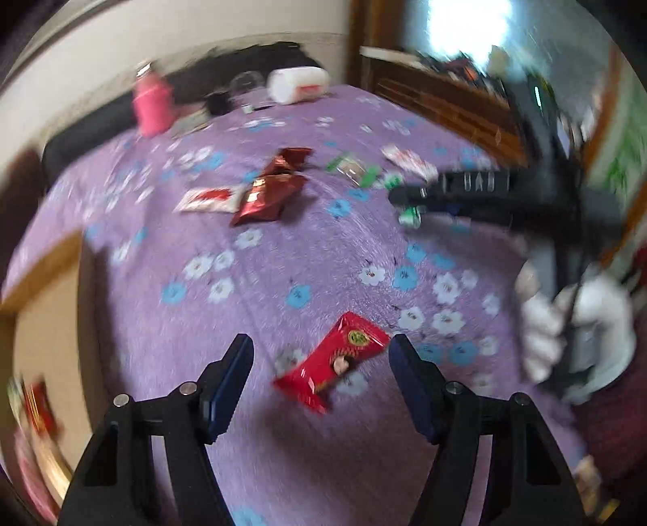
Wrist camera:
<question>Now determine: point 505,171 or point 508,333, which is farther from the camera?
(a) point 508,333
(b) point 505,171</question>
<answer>a</answer>
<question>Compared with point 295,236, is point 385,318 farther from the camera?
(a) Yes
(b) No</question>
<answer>b</answer>
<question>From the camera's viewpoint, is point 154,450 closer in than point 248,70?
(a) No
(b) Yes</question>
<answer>b</answer>
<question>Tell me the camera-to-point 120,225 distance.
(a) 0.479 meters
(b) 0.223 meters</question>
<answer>b</answer>
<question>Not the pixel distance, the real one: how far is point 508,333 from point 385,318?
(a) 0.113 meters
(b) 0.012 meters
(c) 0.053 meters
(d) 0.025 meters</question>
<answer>a</answer>
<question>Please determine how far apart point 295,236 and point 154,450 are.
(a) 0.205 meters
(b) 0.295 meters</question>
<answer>a</answer>
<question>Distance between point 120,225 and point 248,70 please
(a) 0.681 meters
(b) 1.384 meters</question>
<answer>b</answer>
